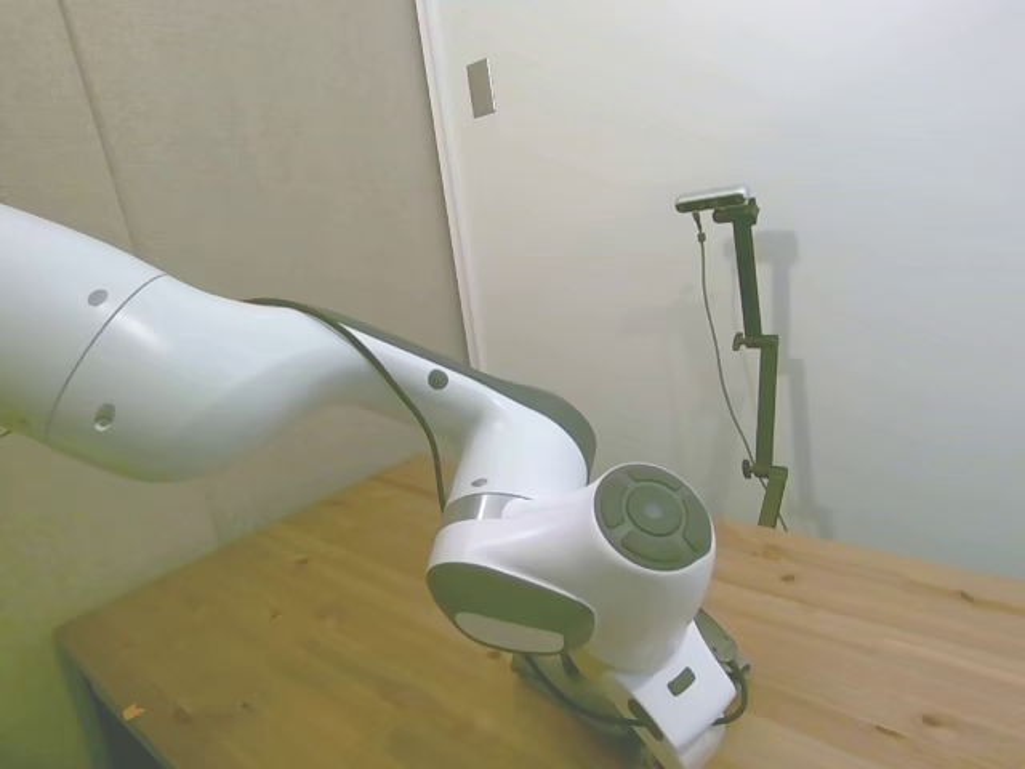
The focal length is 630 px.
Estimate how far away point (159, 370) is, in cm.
30.6
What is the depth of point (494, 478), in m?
0.41
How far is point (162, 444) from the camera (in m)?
0.31
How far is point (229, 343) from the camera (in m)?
0.33
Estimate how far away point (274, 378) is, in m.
0.34
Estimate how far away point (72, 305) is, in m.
0.30
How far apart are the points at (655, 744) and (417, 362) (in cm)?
34.1
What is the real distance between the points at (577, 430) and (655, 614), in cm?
14.1
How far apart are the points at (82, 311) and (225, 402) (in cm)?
7.6
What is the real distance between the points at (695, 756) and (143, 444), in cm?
40.7
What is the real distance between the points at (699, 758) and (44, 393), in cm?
46.0
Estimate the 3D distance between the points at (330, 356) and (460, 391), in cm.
9.5
